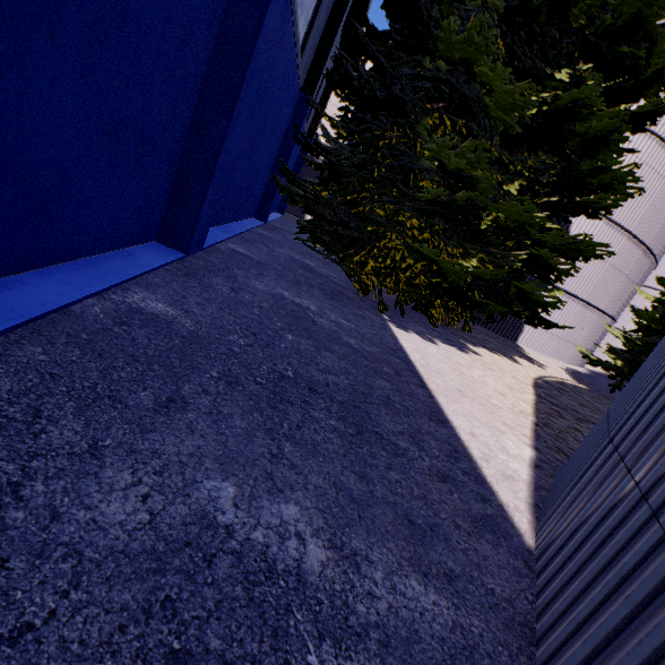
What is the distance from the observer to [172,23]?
368cm

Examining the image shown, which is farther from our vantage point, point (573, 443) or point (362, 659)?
point (573, 443)

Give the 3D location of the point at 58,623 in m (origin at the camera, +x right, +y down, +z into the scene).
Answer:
(-0.92, 0.98, 1.22)

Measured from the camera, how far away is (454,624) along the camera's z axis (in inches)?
73.9

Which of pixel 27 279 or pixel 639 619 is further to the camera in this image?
pixel 27 279

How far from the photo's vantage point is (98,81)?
300cm

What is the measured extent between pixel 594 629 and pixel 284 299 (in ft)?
17.0

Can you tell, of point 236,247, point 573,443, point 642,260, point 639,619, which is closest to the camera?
point 639,619

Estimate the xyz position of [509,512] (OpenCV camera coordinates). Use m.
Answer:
(1.50, 1.53, 3.08)

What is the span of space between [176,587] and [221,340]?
94.8 inches

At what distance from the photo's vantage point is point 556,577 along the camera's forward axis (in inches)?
87.2

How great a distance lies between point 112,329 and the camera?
2.96 m

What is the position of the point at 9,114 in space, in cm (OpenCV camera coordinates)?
(-210, -141, 233)

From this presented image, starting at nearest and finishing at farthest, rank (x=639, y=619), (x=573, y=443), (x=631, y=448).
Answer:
1. (x=639, y=619)
2. (x=631, y=448)
3. (x=573, y=443)

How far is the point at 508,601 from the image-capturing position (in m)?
2.19

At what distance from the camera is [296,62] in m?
10.7

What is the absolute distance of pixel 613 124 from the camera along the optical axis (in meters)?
8.55

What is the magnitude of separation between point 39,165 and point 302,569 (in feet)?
11.0

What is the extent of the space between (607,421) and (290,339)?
333 cm

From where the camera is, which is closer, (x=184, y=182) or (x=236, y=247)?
(x=184, y=182)

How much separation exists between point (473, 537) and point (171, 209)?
559 centimetres

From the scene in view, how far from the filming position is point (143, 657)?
1.24 metres

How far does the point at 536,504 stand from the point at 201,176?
5.83 metres
